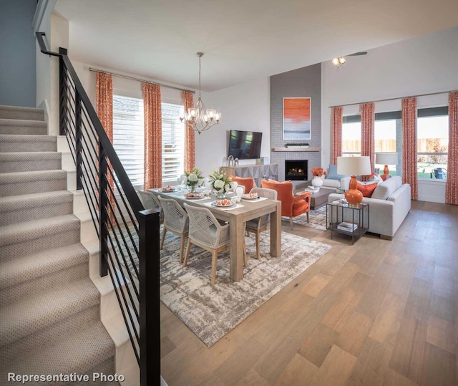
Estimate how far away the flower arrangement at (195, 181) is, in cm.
367.8
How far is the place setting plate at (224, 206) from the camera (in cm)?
291.8
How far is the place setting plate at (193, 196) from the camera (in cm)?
344.4
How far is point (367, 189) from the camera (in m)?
4.203
